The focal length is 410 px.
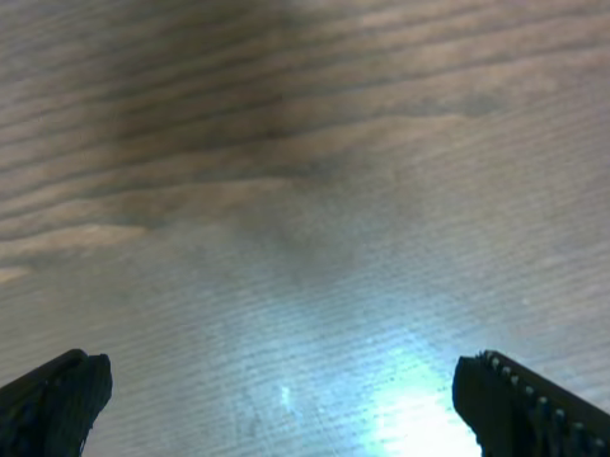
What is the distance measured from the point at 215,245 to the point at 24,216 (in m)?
0.094

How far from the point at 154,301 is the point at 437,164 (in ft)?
0.497

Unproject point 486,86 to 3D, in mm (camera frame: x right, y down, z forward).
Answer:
(85, -67, 198)

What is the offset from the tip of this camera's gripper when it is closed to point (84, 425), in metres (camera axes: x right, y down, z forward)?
(-0.047, 0.014, 0.001)

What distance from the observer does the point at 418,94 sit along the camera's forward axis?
197mm

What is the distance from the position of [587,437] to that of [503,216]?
5.92 inches

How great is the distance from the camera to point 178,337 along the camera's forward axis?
19.9cm

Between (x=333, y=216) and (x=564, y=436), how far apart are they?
0.451 feet

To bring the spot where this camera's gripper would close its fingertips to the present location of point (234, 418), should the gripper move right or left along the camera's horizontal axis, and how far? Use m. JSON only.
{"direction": "left", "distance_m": 0.030}

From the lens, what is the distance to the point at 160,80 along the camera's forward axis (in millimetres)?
191

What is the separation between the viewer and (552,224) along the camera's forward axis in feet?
0.667

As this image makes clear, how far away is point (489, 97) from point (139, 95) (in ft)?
0.544

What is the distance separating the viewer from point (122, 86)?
0.626ft

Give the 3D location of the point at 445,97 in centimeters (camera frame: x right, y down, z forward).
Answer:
(6.6, -6.2, 19.7)

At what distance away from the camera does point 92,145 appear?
7.55 inches

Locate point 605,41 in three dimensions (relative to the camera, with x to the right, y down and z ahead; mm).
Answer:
(141, -88, 199)

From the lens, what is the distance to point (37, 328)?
0.196 m

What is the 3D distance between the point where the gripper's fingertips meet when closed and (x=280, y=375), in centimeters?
11.4

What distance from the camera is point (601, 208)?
8.03 inches

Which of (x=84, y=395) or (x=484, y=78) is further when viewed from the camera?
(x=484, y=78)

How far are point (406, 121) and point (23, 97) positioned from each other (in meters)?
0.183

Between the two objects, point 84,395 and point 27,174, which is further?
point 27,174

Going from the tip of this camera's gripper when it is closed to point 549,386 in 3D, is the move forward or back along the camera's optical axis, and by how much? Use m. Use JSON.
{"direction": "back", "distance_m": 0.017}

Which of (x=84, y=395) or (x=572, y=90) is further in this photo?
(x=572, y=90)

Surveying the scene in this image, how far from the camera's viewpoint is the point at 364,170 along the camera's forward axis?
0.198 m
